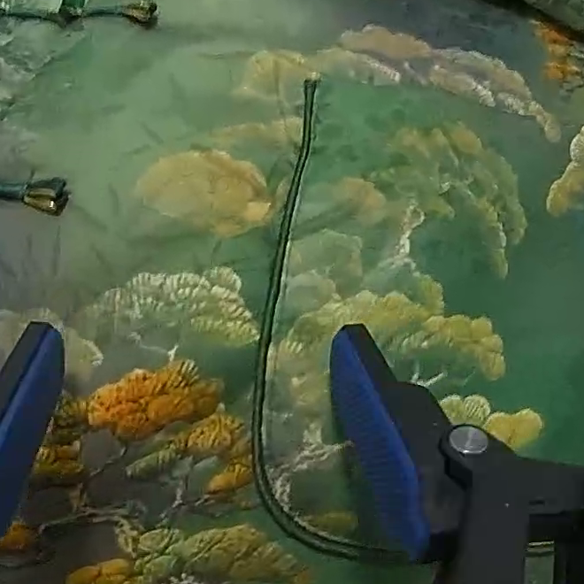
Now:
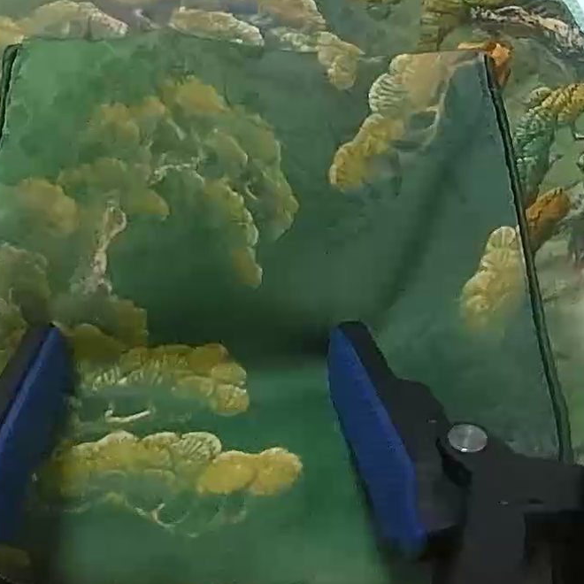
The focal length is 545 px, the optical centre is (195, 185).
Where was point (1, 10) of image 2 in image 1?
[284, 45]
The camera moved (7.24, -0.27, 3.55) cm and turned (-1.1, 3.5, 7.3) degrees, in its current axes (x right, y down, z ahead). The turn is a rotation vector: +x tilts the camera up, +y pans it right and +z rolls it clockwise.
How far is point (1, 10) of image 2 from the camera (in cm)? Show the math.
Match in image 1: (284, 45)
Lens distortion: too large to triangulate
Depth by eye ≈ 15.6 cm
